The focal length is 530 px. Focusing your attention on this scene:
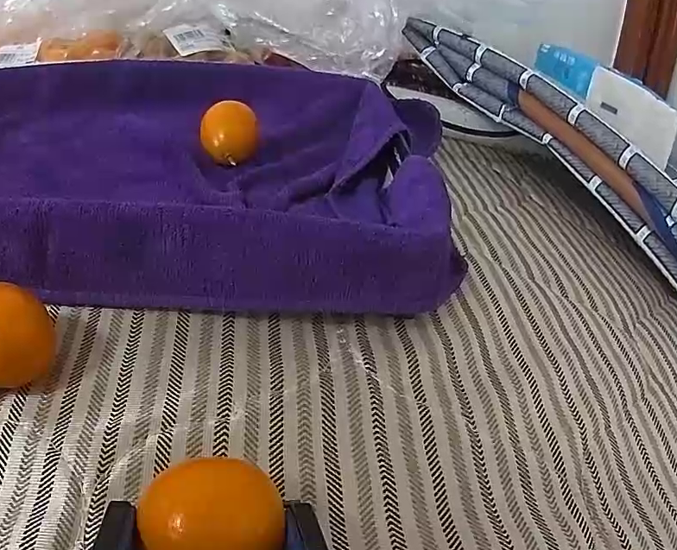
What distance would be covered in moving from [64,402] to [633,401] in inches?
8.47

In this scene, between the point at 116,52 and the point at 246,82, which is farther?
the point at 116,52

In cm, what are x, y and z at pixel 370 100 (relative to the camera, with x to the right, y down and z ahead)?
(2.4, -10.7, 31.5)

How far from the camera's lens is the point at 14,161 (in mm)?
248

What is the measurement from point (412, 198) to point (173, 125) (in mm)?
156

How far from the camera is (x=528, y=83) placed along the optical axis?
32.9 cm

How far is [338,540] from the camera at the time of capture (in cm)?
12.3

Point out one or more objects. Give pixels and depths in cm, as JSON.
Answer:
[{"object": "small orange mandarin", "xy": [211, 526], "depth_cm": 9.2}]

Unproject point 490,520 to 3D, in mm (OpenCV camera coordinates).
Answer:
(47, 67, 137)

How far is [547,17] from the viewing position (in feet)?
1.721

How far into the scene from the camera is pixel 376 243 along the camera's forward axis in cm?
17.7

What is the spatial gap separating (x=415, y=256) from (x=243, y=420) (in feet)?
0.259

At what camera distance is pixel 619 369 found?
0.208m

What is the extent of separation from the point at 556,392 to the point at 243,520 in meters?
0.138

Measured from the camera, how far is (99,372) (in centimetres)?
15.2

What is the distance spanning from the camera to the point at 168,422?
14.2 centimetres

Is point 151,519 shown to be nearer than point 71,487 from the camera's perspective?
Yes

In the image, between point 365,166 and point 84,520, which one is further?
point 365,166
